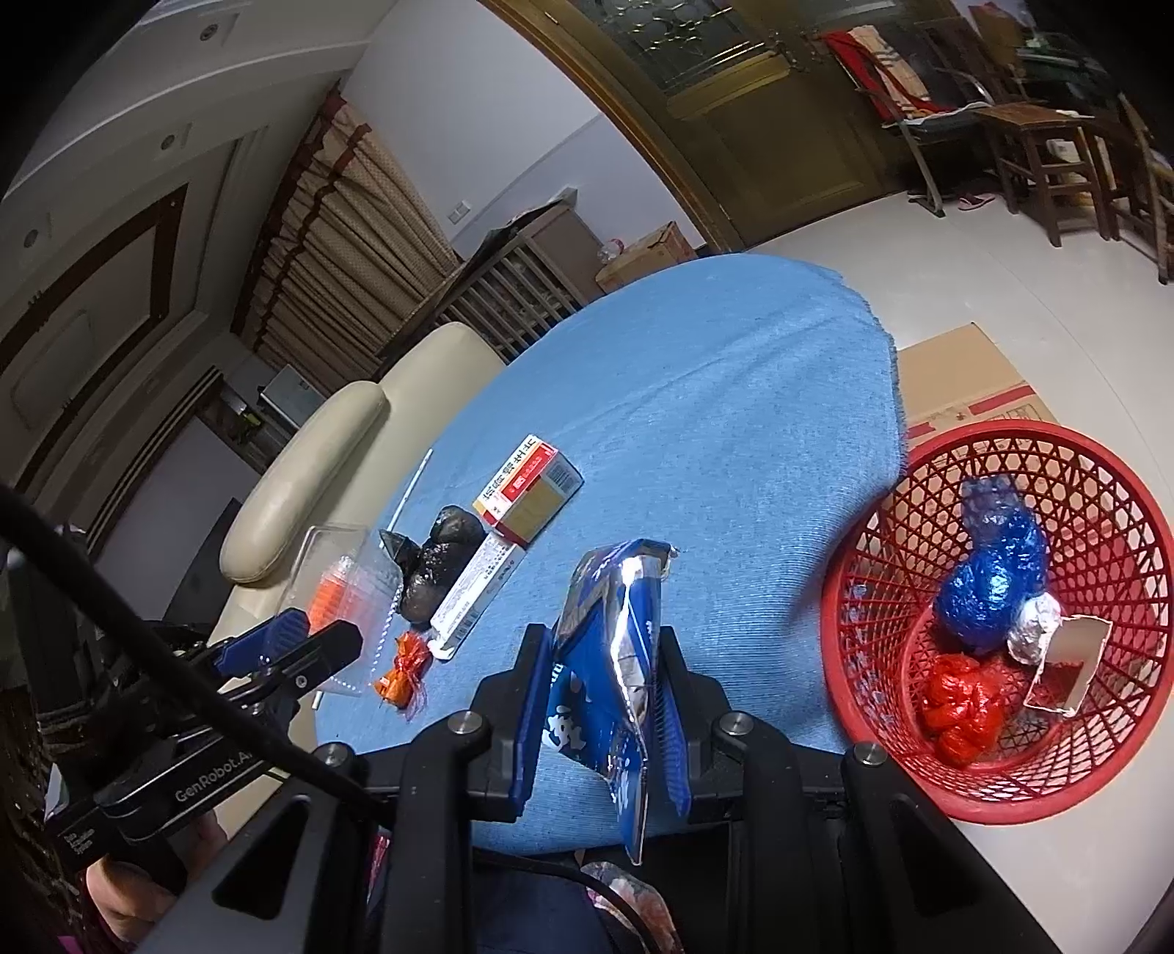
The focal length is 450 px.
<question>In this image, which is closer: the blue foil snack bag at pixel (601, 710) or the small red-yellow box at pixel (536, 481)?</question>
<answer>blue foil snack bag</answer>
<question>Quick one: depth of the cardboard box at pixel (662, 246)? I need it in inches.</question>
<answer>77.7</answer>
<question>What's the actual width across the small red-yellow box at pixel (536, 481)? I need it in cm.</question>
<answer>8.2</answer>
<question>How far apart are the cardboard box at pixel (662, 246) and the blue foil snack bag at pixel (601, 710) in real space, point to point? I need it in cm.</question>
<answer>236.4</answer>
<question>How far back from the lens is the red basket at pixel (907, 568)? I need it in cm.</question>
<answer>27.0</answer>
